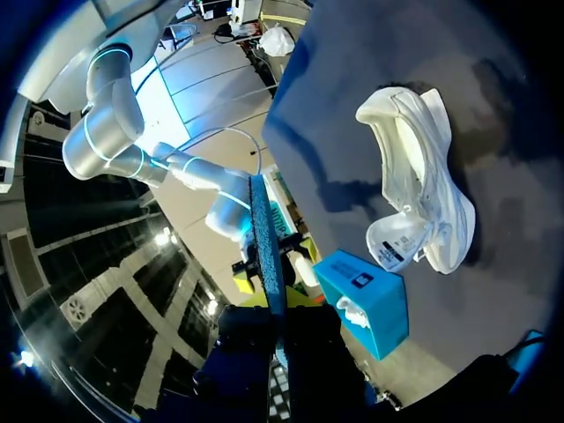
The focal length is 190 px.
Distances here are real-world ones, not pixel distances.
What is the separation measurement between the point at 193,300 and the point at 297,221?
6.335m

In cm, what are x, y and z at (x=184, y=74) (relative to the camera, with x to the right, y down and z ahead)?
(-123.0, -181.7, 163.4)

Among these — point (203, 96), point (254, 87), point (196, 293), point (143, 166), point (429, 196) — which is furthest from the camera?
point (196, 293)

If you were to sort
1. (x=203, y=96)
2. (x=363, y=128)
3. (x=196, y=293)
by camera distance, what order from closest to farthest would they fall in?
(x=363, y=128), (x=203, y=96), (x=196, y=293)

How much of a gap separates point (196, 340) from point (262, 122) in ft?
21.574

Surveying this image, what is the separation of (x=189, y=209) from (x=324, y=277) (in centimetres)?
188.5

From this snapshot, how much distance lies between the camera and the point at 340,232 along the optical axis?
0.659 meters

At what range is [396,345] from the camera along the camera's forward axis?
42.5 cm

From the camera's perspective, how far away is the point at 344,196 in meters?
0.518

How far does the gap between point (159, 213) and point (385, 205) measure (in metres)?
7.099

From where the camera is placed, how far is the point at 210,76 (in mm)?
1755

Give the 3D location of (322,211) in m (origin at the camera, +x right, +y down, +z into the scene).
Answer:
(0.166, -0.019, 0.717)

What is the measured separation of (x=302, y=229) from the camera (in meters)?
1.872

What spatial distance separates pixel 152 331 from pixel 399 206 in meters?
5.557

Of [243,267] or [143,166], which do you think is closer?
[243,267]

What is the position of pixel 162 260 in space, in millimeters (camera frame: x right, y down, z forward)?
(-4098, 1546, 5420)

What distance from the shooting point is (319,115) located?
0.412m

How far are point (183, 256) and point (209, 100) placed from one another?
602.5cm

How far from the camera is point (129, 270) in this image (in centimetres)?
366.7

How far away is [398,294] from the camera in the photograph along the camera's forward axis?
40.0cm

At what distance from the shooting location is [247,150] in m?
2.054

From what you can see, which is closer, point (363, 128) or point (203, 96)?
point (363, 128)

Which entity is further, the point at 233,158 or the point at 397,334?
the point at 233,158
